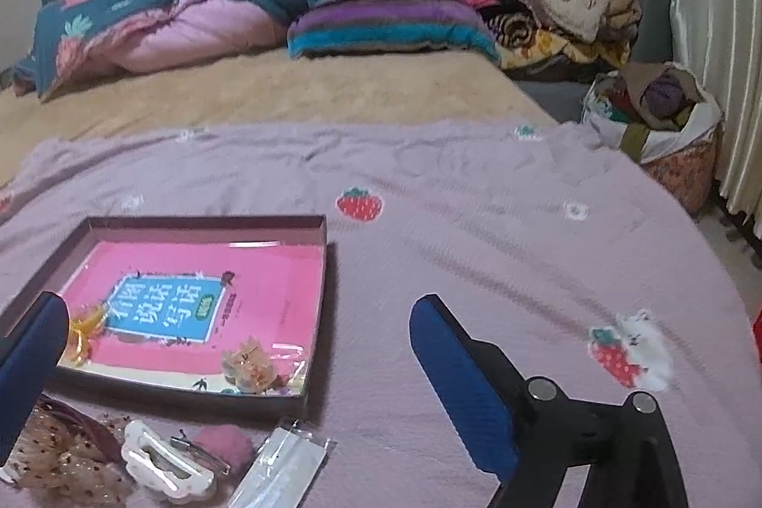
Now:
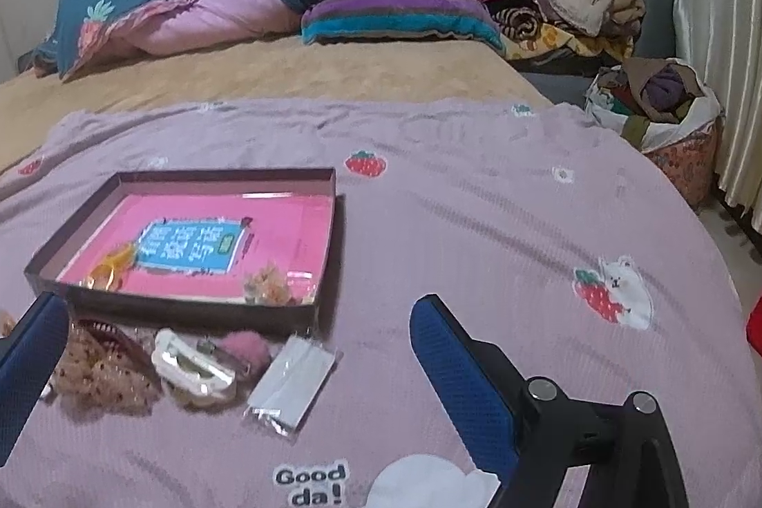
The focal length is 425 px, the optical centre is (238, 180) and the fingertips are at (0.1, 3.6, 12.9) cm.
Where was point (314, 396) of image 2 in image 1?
[302, 496]
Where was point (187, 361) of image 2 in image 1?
[161, 457]
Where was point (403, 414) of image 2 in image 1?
out of view
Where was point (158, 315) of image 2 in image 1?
[130, 395]
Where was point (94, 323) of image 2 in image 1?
[59, 407]
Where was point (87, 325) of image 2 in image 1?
[51, 410]
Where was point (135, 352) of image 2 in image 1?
[104, 441]
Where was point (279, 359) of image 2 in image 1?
[263, 454]
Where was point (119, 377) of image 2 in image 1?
[88, 473]
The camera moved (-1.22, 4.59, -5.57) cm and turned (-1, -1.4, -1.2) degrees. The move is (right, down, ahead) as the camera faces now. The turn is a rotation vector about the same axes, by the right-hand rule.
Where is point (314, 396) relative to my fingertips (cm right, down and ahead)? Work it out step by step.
Same point in image 1: (302, 496)
Lens distortion: too large to triangulate
Depth ≈ 27.8 cm
Right of the camera ≈ 5.5 cm
Down from the camera ≈ 15.7 cm
Offset = (right, down, depth) - fingertips = (5.5, 15.7, 27.8) - (0.1, 3.6, 12.9) = (5.4, 12.1, 14.9) cm
If I closed now, would that point be between the fingertips? no
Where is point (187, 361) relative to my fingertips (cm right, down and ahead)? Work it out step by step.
Same point in image 1: (161, 457)
Lens distortion: too large to triangulate
Depth ≈ 29.9 cm
Right of the camera ≈ -3.9 cm
Down from the camera ≈ 13.6 cm
Offset = (right, down, depth) - fingertips = (-3.9, 13.6, 29.9) - (0.1, 3.6, 12.9) = (-4.0, 10.0, 17.0) cm
If I closed now, would that point be between the fingertips? no
